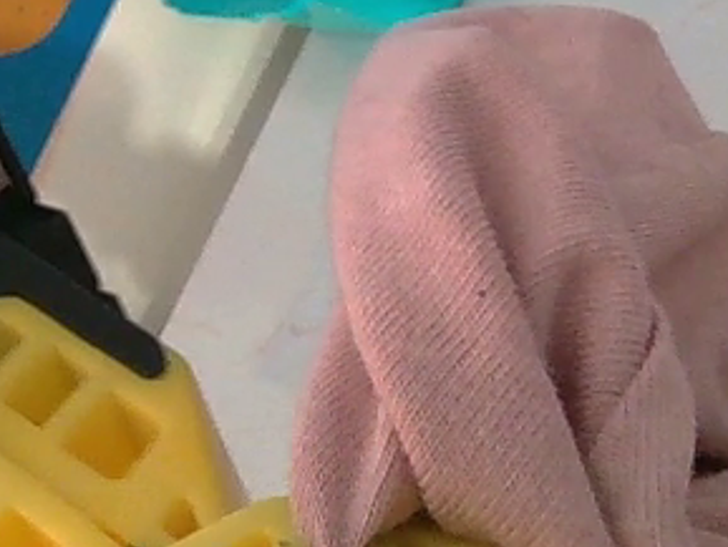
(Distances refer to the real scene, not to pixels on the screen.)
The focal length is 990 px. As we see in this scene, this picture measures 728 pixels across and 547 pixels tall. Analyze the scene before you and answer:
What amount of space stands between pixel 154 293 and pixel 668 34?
496 millimetres

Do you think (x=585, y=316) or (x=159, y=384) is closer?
(x=585, y=316)

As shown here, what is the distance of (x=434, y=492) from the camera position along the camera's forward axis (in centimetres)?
8.0

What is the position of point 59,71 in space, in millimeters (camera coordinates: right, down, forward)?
(-226, -149, 716)

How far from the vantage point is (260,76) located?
78.4 centimetres

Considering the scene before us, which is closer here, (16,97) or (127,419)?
(127,419)

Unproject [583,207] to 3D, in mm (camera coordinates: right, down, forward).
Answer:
(20, -6, 93)

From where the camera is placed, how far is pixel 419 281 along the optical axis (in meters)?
0.083

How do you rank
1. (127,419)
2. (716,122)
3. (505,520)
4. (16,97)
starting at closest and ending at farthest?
(505,520), (127,419), (716,122), (16,97)

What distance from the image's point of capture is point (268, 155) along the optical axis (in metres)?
0.717

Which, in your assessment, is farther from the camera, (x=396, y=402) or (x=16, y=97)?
(x=16, y=97)

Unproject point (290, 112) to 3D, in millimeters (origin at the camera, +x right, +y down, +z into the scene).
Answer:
(-53, -117, 709)

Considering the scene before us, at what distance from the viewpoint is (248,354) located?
2.095ft

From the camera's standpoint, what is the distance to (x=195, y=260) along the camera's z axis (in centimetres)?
78.9

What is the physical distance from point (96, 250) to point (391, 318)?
72.3 centimetres

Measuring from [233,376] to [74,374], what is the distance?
0.513 meters

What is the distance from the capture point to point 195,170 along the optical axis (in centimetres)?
78.8

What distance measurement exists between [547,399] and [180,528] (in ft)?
0.202

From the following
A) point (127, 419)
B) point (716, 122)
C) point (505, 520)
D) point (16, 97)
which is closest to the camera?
point (505, 520)

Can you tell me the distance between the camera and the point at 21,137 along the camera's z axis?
71.9 centimetres

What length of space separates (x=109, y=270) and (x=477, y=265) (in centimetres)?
73.1

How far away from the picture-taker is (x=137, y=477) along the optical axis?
12.5 centimetres

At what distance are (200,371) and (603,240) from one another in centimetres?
61.0
